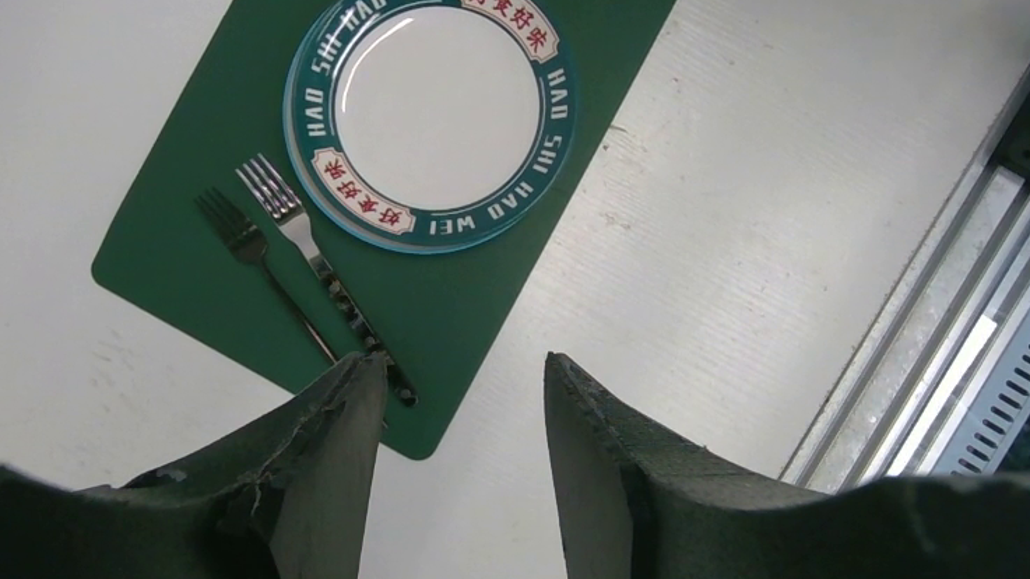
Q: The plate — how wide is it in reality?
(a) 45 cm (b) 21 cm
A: b
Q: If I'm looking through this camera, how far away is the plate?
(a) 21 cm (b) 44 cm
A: b
